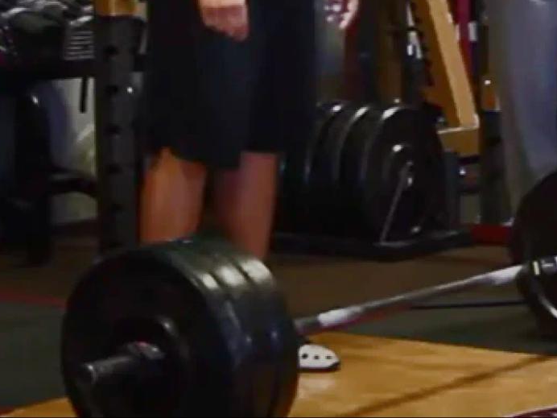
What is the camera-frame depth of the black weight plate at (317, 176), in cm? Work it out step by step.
Edges: (325, 103), (305, 234)
Actual span across the line of sight ≈ 33.5 cm
Span in the image = √((325 - 305)² + (234 - 103)²) = 133 px
Focal length ≈ 3270 px
Distance = focal length · actual span / span in the image = 3270 · 33.5 / 133 = 823.6 cm
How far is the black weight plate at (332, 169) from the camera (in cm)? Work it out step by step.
Edges: (349, 103), (324, 232)
Actual span across the line of sight ≈ 32.7 cm
Span in the image = √((349 - 324)² + (232 - 103)²) = 131 px
Distance = focal length · actual span / span in the image = 3270 · 32.7 / 131 = 816.3 cm
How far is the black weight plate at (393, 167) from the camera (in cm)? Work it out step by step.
Edges: (394, 105), (394, 244)
Actual span across the line of sight ≈ 34.5 cm
Span in the image = 244 - 105 = 139 px
Distance = focal length · actual span / span in the image = 3270 · 34.5 / 139 = 811.6 cm
